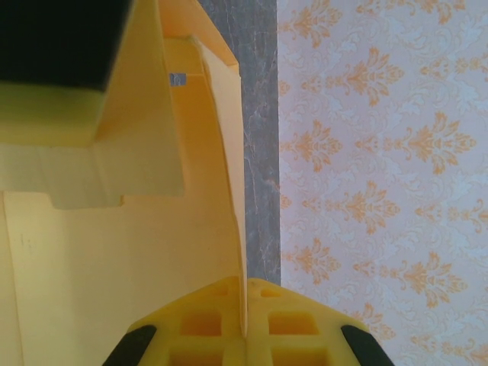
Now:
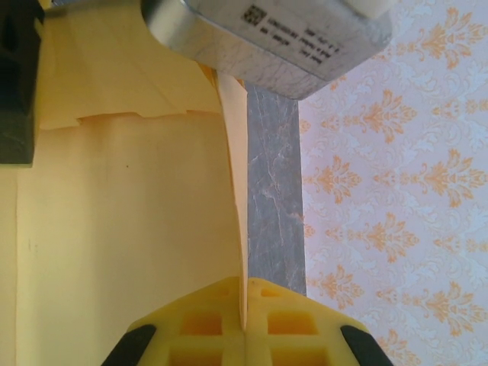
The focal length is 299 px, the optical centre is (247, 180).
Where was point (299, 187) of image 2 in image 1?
[276, 152]
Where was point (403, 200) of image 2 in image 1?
[385, 167]
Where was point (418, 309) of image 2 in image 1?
[396, 281]
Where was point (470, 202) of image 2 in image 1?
[455, 168]
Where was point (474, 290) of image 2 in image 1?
[453, 259]
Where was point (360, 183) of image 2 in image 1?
[341, 150]
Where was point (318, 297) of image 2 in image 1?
[292, 272]
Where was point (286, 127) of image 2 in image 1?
[264, 84]
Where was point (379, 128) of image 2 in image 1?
[363, 90]
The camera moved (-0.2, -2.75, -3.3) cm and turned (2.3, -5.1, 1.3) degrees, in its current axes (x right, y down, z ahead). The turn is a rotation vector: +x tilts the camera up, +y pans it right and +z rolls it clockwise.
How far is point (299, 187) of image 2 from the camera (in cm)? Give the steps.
Match in image 1: (276, 152)
Lens distortion: small
Corrected for the turn = (276, 152) rotated by (-2.3, 5.1, -1.3) degrees = (303, 163)
Disparity in y = 163 − 187 = -24 px
Pixels from centre = 163 − 180 = -17 px
Depth = (focal length × move down − pixels from centre × move ahead) / disparity = (299 × (-2.75) − (-17) × (-3.3)) / (-24) = (-822.25 − 56.1) / (-24) = -878.35 / (-24) = 36.6 cm
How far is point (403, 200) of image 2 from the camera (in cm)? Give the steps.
Match in image 1: (385, 167)
Lens distortion: small
Corrected for the turn = (385, 167) rotated by (-2.3, 5.1, -1.3) degrees = (418, 175)
Disparity in y = 175 − 200 = -25 px
Pixels from centre = 175 − 180 = -5 px
Depth = (focal length × move down − pixels from centre × move ahead) / disparity = (299 × (-2.75) − (-5) × (-3.3)) / (-25) = (-822.25 − 16.5) / (-25) = -838.75 / (-25) = 33.5 cm
